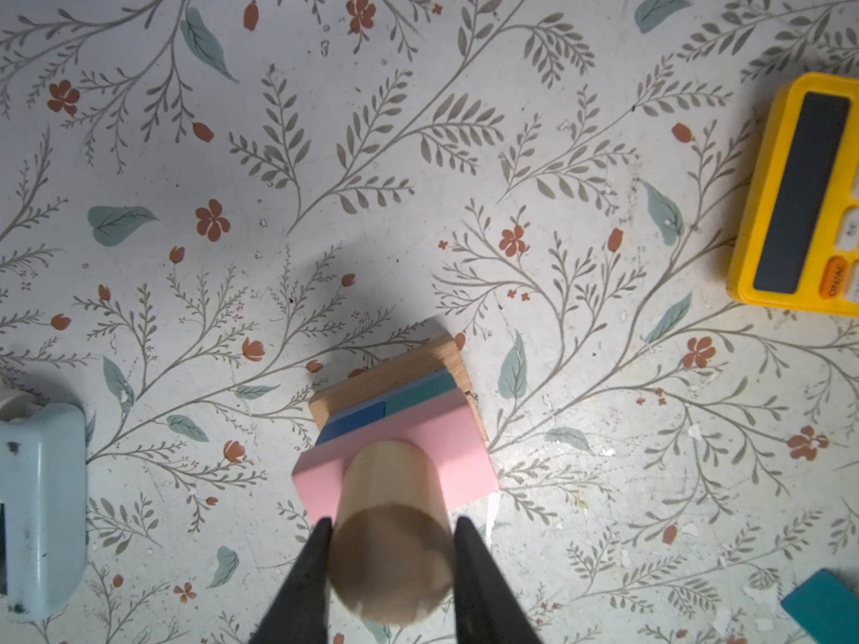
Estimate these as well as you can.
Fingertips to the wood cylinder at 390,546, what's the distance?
That's about 15 mm.
